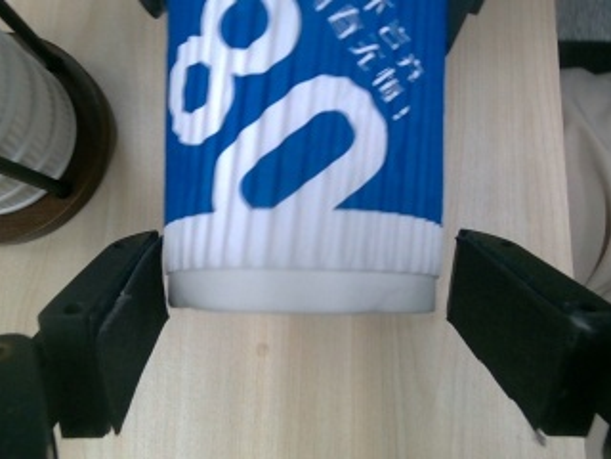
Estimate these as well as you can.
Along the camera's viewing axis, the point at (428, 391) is 197 mm out.
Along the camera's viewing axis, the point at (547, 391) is 71 mm out.
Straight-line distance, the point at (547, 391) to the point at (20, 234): 207 mm.
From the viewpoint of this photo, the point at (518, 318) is 74 mm away.
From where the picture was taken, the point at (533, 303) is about 70 mm away.
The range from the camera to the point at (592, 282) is 317 mm.
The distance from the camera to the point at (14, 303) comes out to 186 mm.
